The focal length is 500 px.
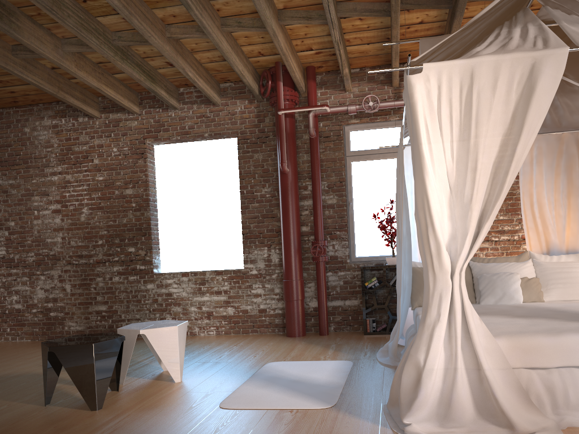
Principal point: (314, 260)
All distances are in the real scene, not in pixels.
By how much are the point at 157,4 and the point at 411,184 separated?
3.00m

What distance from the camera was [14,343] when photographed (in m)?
7.05

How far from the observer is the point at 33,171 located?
7.13 meters

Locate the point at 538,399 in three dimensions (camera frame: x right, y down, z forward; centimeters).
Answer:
(129, 80, 285)

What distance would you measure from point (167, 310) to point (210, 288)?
69 cm

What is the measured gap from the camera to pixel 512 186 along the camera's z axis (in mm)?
6112

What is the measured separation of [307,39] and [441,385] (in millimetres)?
4228

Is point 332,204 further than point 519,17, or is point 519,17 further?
point 332,204

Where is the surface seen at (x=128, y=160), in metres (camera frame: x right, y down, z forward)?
(-2.58, -1.37, 6.90)

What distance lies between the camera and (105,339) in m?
3.75

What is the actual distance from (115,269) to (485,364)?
564 cm

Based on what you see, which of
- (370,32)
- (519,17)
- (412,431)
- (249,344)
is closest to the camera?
(412,431)

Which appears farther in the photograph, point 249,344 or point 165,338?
point 249,344

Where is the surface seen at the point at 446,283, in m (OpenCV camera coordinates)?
(0.75, 0.14, 2.84)

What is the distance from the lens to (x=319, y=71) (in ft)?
21.0

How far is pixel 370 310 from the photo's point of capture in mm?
6125

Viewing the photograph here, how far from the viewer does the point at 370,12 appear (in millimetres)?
4840

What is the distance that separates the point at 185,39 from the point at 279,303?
3340mm

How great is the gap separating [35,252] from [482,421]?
6670 mm

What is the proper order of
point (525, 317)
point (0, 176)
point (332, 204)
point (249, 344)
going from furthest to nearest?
point (0, 176) > point (332, 204) > point (249, 344) > point (525, 317)

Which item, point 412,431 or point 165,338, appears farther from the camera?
point 165,338

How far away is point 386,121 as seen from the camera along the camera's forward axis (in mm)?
6422

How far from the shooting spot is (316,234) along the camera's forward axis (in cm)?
626
